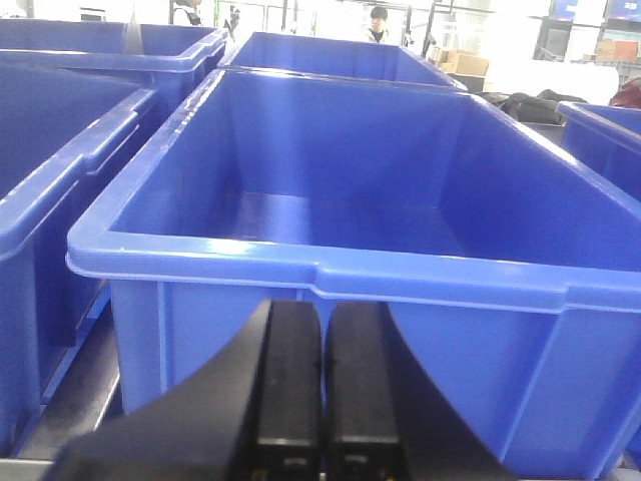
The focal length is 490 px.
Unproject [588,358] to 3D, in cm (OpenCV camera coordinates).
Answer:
(15.2, 7.6, 27.1)

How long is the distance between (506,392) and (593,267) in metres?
0.15

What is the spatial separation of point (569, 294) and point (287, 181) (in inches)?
19.13

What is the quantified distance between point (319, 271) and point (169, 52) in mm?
696

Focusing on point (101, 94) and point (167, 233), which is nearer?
point (167, 233)

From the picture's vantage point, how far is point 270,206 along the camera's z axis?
66.3 cm

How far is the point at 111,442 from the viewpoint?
6.1 centimetres

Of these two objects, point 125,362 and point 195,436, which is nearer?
point 195,436

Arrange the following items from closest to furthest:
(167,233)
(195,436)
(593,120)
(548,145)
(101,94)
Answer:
(195,436)
(167,233)
(548,145)
(101,94)
(593,120)

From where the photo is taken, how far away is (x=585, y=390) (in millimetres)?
282

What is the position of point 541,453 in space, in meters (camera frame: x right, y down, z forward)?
(0.143, 0.144, 0.306)

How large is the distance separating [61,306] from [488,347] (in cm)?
26.0

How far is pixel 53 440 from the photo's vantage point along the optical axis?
0.956ft

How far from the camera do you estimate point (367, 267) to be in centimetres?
23.4

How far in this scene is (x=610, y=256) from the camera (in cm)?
35.9

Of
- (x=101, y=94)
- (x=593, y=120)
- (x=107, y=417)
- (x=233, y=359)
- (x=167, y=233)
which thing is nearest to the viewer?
(x=233, y=359)

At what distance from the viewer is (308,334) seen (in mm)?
103

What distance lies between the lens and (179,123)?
0.40 metres

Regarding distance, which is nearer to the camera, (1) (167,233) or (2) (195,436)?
(2) (195,436)

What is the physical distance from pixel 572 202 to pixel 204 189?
0.33 m

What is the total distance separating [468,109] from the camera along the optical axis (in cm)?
64.6

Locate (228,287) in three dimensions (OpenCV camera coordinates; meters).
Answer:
(-0.039, 0.033, 0.238)

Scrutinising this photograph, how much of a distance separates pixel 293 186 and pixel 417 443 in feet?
2.06
